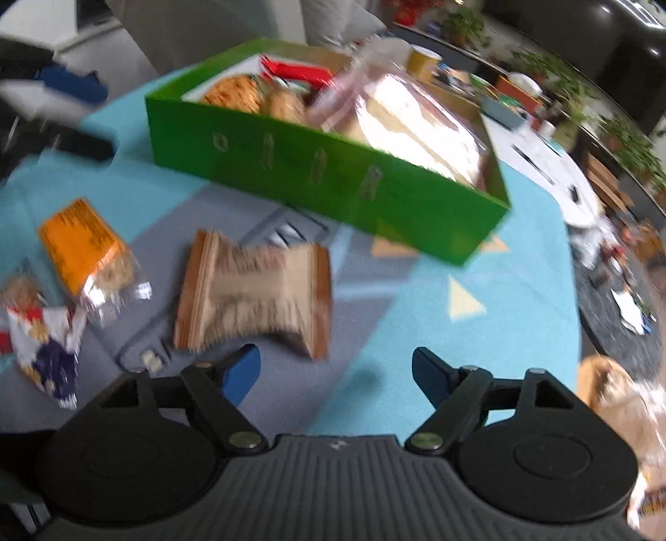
Find the depth of the spot at pixel column 362, row 433. (Unit: cm) Tell me briefly.
Answer: I'd estimate 15.0 cm.
Nearer to camera: the brown snack pack at column 254, row 295, or the spot at pixel column 422, row 359? Tell me briefly.
Answer: It's the spot at pixel column 422, row 359.
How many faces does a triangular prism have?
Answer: Five faces
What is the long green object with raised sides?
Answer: It is an open box holding packaged food.
What's the camera depth reading for the orange pack at column 85, row 249? (Unit: cm) Tell me briefly.
Answer: Somewhere near 13.0 cm.
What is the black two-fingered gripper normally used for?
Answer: It is used to grasp and move objects.
How far do you reckon the spot at pixel column 527, row 232 is from the orange pack at column 85, row 249? (Unit: cm) Tell me briefly.
Answer: Close to 38.5 cm.
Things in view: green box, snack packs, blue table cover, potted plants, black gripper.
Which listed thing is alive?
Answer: Plants
